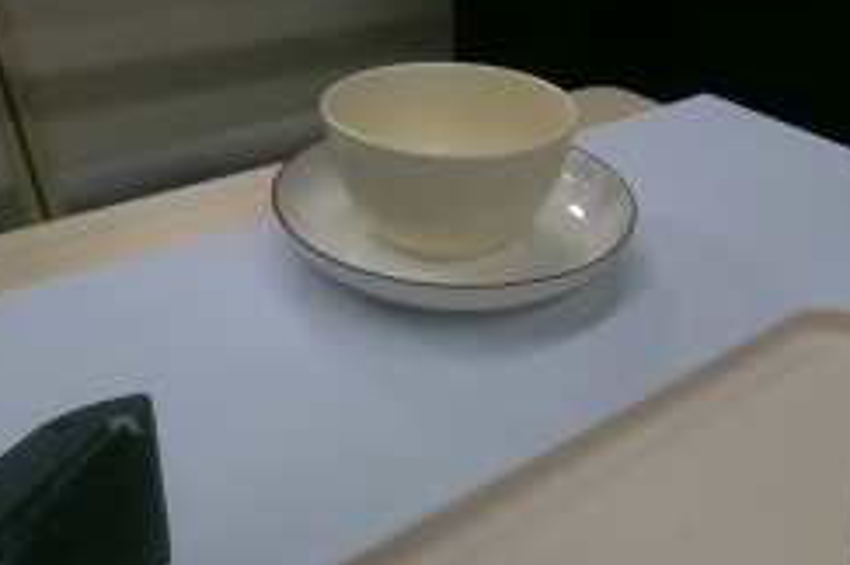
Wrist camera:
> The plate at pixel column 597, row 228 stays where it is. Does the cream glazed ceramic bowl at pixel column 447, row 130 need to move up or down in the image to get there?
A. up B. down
B
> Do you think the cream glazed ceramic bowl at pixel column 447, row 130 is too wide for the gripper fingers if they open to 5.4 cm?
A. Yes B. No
A
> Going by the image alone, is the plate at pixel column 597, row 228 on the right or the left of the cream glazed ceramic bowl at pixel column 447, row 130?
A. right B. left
A
